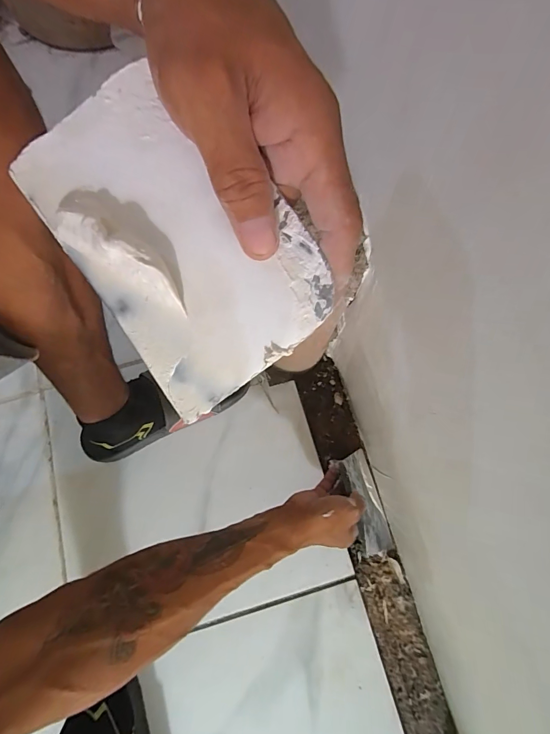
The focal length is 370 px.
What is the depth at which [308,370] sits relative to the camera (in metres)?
0.624

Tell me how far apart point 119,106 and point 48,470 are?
1.852ft

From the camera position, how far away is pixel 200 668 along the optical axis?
49.1 centimetres

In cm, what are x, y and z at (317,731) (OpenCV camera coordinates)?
(5.4, 45.6, 46.0)

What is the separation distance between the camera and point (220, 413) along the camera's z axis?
592 millimetres

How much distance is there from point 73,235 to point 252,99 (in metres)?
0.096

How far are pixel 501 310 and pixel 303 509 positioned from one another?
31.7 cm

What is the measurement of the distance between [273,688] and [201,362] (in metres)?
0.520

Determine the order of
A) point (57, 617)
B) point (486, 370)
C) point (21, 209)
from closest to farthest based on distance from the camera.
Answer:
1. point (486, 370)
2. point (21, 209)
3. point (57, 617)

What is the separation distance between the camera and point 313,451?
56.6 centimetres

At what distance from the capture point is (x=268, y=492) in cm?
55.4

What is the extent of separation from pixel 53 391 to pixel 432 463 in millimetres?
575

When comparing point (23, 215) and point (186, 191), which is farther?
point (23, 215)

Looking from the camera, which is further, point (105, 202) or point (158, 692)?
point (158, 692)

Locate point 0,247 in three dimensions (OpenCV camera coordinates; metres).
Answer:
(-0.184, -0.080, 0.255)

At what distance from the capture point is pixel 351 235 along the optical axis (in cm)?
15.9

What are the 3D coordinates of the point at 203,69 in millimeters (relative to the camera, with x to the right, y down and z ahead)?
(-24, -102, 130)

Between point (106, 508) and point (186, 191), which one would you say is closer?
point (186, 191)

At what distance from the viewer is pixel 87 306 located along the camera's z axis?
0.350 meters

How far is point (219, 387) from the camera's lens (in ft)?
0.569

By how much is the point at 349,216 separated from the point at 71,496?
587 millimetres

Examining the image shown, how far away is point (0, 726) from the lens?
0.216 m

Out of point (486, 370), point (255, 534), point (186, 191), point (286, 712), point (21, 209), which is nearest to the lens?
point (186, 191)
